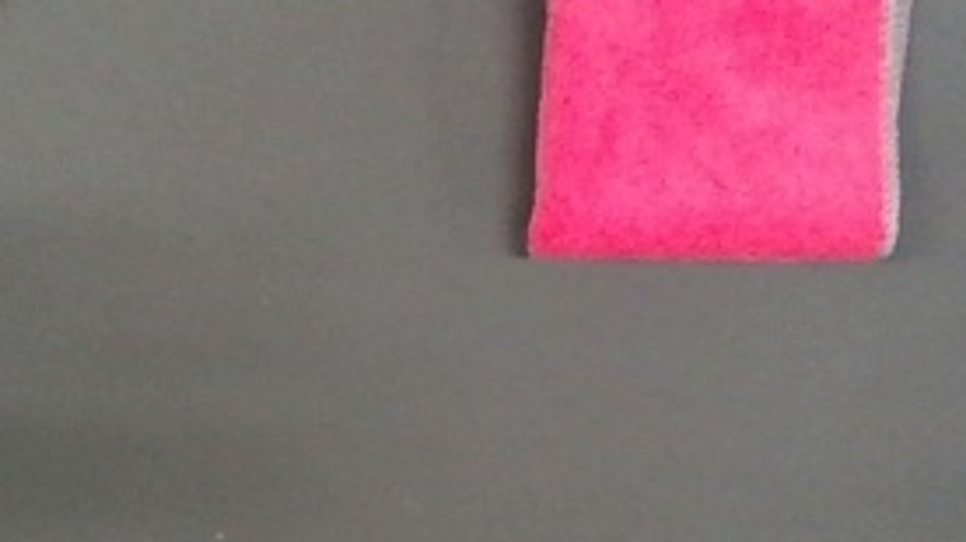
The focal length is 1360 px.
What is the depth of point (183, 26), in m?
0.462
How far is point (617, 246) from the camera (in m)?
0.457
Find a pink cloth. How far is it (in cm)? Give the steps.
Pixel: (722, 89)
Edges: (543, 65), (896, 87)
Apparent size = sqrt((896 - 543)^2 + (87 - 65)^2) = 354 px
True size ≈ 11.6 cm
Distance = focal length * true size / apparent size = 1360 * 11.6 / 354 = 44.6 cm
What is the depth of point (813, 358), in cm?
48.2
